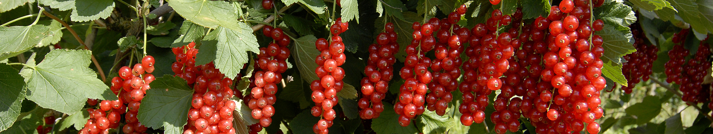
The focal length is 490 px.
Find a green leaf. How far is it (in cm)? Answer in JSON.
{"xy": [66, 82], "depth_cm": 41.1}
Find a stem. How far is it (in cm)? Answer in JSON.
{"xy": [78, 40], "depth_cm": 47.2}
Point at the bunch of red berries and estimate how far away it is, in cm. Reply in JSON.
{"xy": [445, 60], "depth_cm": 39.9}
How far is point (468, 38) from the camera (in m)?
0.41
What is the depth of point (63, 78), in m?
0.41
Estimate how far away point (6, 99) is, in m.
0.40
